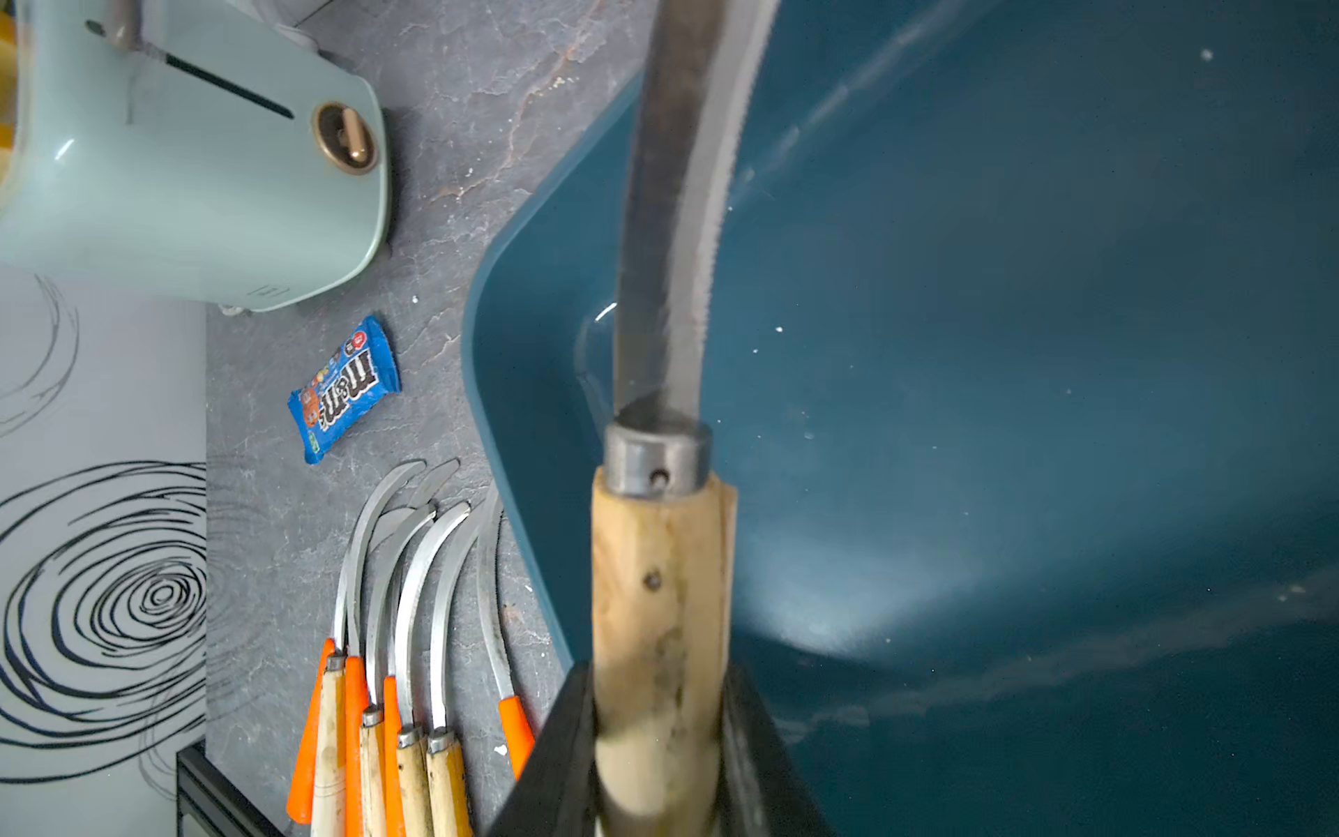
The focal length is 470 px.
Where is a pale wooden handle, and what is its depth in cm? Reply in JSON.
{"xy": [662, 545], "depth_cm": 6.5}
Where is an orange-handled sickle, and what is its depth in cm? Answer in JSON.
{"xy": [356, 678], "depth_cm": 36.5}
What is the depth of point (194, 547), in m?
0.572
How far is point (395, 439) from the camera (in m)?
0.352
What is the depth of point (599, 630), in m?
0.071
